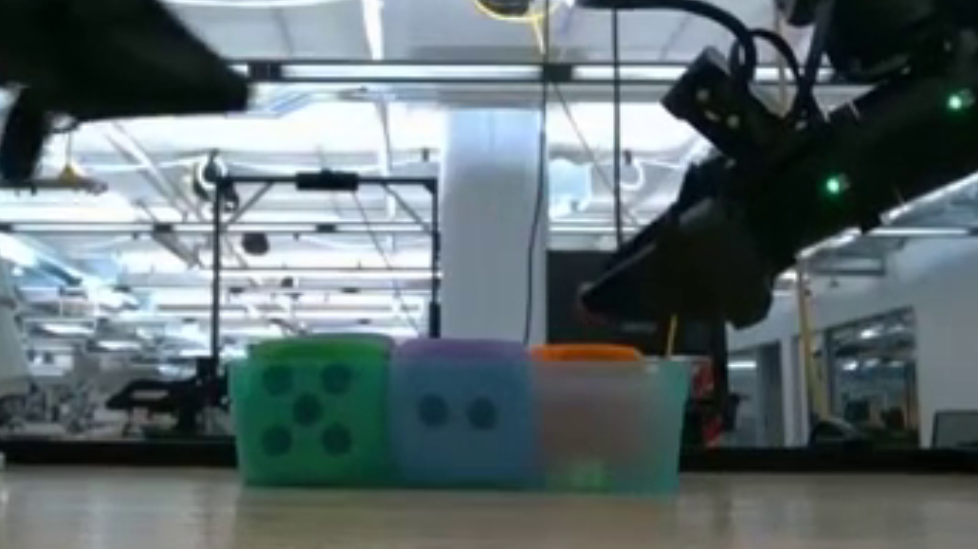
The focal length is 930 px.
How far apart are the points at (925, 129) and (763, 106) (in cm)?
6.9
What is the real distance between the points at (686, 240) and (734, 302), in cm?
3.5
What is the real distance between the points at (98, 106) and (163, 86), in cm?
2.9
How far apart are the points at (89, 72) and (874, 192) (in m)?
0.356
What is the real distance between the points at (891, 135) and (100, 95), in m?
0.349
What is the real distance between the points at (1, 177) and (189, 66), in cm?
11.5
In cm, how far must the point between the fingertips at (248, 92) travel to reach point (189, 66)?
3.3
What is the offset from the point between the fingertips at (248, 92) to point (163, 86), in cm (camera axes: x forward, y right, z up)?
-1.6, -3.4, -0.2
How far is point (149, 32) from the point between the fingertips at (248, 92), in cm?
5.0
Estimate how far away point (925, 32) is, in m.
0.421
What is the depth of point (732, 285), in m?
0.402
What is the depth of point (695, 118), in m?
0.450
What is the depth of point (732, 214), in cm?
39.7
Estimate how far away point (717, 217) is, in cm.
39.5
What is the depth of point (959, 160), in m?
0.413
